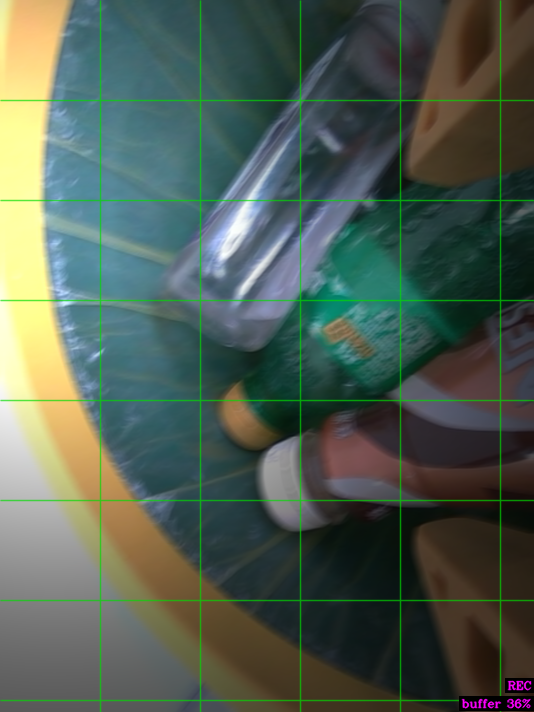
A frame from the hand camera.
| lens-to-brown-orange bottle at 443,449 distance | 121mm |
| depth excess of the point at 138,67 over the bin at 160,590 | 25mm |
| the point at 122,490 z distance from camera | 153mm |
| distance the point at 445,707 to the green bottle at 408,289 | 108mm |
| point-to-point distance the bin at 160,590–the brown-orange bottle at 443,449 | 92mm |
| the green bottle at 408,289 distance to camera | 133mm |
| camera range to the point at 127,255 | 184mm |
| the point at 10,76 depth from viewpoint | 138mm |
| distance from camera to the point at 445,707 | 112mm |
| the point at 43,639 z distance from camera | 297mm |
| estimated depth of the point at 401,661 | 125mm |
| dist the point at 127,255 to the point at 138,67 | 66mm |
